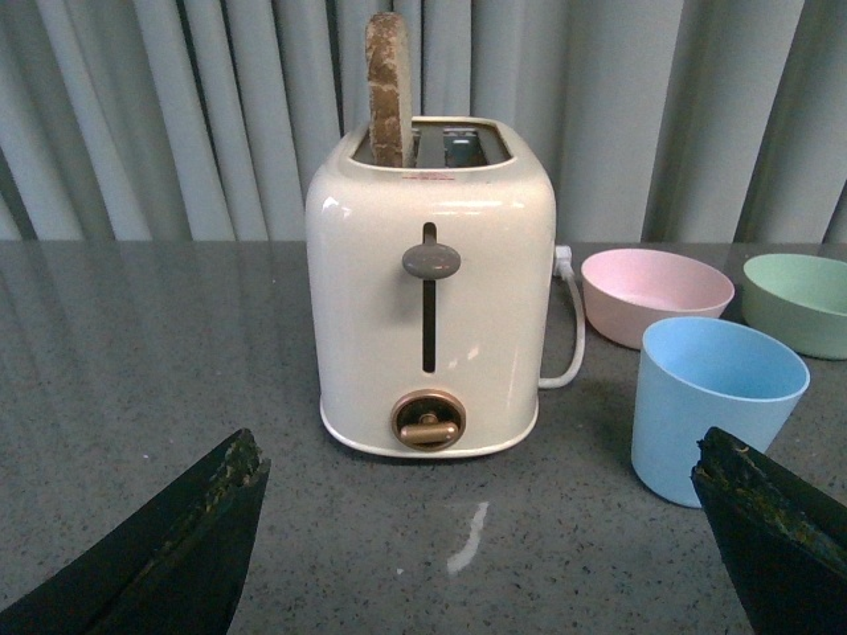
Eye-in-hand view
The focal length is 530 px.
Q: How far ahead of the fingertips is the cup, measured along the gripper's pointing direction?
A: 0.171 metres
Q: side-to-side offset of the cup from fingertips
A: 0.157 metres to the right
Q: In this picture, the bread slice is left of the gripper or right?
A: left
Q: How far ahead along the tool axis is the bread slice from the TCP?
A: 0.244 metres
Q: How far is the toaster beyond where the jaws currently end, along the gripper axis?
A: 0.126 metres
